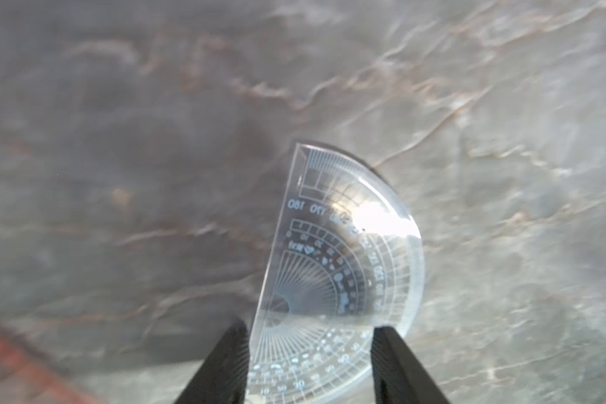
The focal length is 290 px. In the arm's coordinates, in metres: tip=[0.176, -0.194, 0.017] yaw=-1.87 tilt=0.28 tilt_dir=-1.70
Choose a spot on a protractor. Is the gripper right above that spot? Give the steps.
Protractor: pixel (335, 272)
Where the gripper would land: (299, 326)
Offset right in the image ~ 0.013 m
Offset up in the image ~ 0.020 m
Image right, in the arm's axes = (cos(yaw), sin(yaw)) = (cos(-1.87), sin(-1.87)) = (-0.295, -0.956)
Image up, in the arm's axes = (-sin(yaw), cos(yaw)) = (0.956, -0.295)
Move = offset right * image right + offset up * image up = 0.013 * (-0.295, -0.956) + 0.020 * (0.956, -0.295) = (0.015, -0.018) m
Goal = tip + move = (0.176, -0.194) + (0.015, -0.018) = (0.191, -0.212) m
Length of the move = sqrt(0.015**2 + (-0.018)**2) = 0.023 m
Lined up (within 0.02 m)? 0.023 >= 0.02, so no
